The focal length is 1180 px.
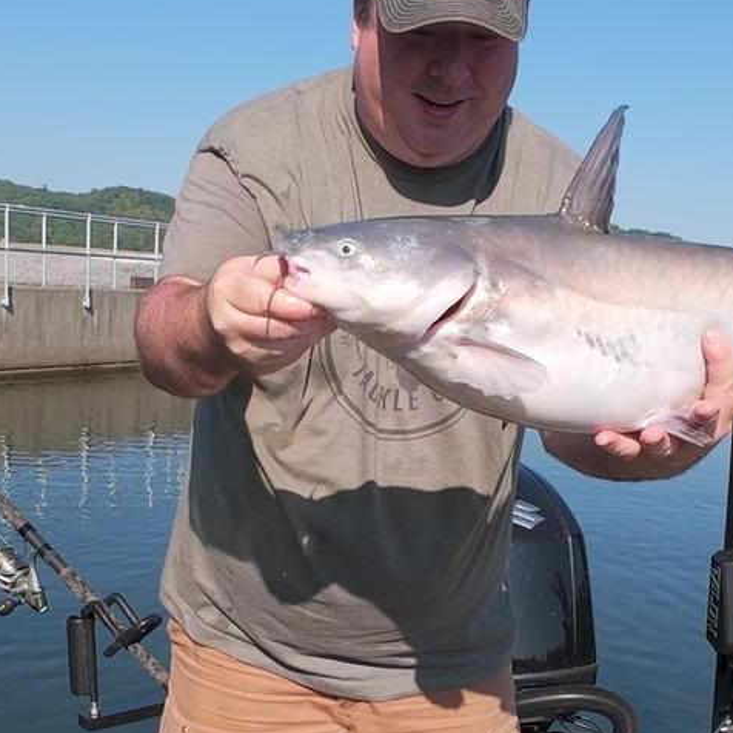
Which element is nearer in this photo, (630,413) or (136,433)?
(630,413)

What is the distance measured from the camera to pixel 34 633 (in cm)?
1046

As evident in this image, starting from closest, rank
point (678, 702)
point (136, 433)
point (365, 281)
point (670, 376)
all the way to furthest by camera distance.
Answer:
point (365, 281)
point (670, 376)
point (678, 702)
point (136, 433)

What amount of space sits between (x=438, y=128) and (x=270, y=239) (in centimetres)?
46

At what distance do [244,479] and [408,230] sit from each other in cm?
77

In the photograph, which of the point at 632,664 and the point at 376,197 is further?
the point at 632,664

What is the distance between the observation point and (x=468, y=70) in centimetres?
272

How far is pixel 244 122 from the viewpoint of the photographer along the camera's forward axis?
9.45 ft

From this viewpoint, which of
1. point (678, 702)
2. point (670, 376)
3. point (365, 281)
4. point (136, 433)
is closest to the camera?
point (365, 281)

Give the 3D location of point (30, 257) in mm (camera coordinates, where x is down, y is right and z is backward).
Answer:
(-3651, -11559, -41195)

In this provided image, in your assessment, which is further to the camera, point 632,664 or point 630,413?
point 632,664

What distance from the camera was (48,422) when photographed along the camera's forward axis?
23.1 meters

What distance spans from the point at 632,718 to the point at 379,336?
3294 millimetres

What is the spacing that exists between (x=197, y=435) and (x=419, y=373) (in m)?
0.79

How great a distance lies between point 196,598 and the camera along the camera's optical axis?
2992 millimetres

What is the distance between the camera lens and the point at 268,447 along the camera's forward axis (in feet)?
9.19

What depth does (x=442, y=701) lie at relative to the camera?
3.00 metres

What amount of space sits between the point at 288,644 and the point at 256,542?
268 mm

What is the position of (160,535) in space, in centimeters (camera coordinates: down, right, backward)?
(211, -258, -1460)

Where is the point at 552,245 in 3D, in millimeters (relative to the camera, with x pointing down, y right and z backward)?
(-267, 421, -2773)

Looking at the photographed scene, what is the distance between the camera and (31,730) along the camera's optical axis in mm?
8538

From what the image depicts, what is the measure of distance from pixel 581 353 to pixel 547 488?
4.43 metres

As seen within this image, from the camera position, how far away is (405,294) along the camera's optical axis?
2.41m
